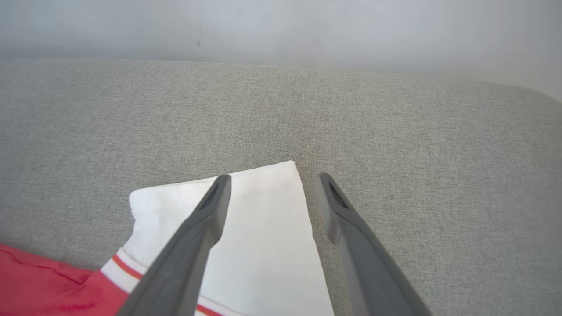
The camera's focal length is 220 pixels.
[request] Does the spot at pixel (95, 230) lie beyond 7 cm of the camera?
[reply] Yes.
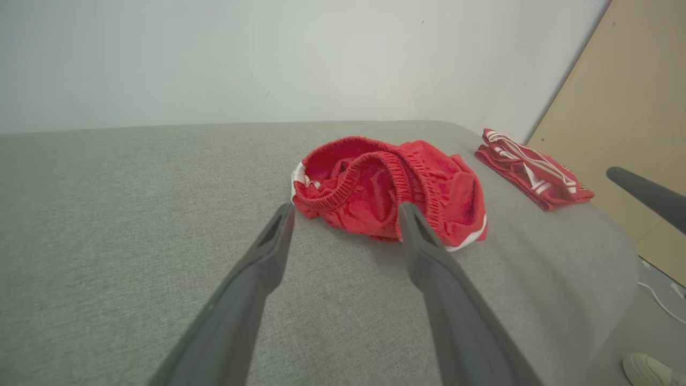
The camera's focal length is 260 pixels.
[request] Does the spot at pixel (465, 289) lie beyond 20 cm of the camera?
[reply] No.
